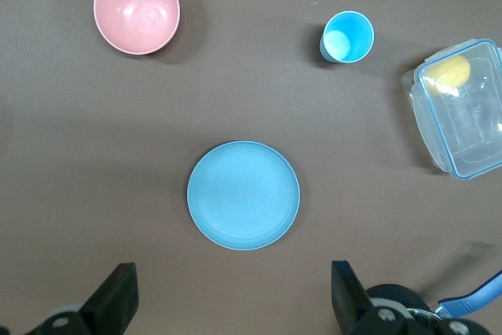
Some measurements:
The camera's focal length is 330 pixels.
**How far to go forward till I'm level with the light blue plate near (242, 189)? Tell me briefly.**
Around 436 mm to go.

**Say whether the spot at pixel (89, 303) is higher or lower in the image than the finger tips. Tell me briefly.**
The spot at pixel (89, 303) is lower in the image.

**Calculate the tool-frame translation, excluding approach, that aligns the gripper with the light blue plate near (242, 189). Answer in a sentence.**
Shift 12 mm left and 71 mm down.

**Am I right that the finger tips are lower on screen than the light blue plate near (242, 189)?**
Yes.

